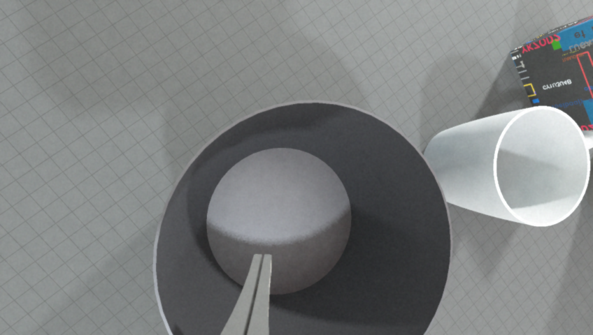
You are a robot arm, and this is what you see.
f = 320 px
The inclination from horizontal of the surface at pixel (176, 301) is 84 degrees.
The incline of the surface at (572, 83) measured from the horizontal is 90 degrees.
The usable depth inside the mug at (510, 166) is 2.9 inches.
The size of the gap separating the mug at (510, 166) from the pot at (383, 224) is 1.8 inches.
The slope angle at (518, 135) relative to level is 86 degrees.
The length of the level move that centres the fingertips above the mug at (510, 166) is 7.1 inches.
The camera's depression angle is 77 degrees.
